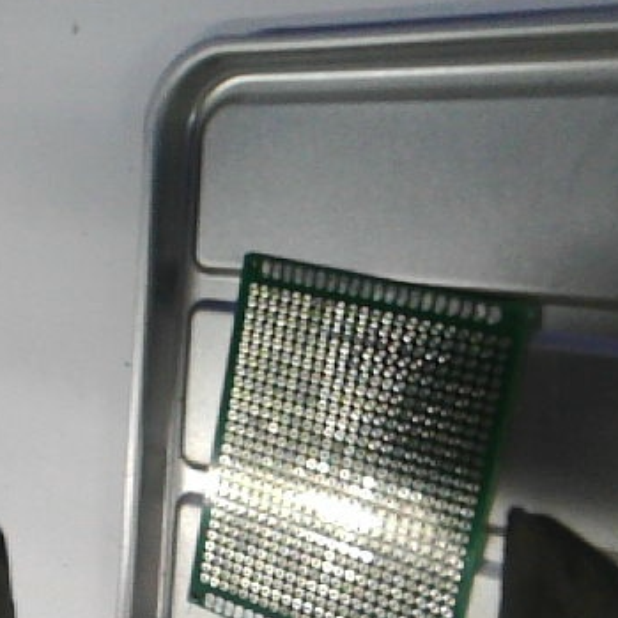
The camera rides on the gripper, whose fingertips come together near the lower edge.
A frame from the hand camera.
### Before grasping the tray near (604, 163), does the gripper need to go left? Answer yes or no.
no

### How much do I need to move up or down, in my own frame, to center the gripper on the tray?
0.048m up

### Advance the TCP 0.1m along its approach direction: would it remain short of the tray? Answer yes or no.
no

